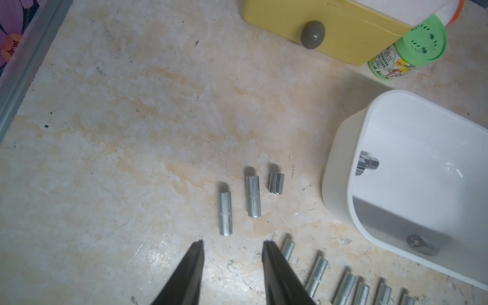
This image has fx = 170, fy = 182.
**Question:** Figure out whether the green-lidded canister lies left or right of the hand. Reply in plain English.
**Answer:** Looks like right.

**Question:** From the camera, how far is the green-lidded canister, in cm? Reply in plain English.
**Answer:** About 21.9 cm from the camera.

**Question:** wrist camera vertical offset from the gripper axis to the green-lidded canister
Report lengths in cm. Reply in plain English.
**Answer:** Nudge it 10.2 cm up.

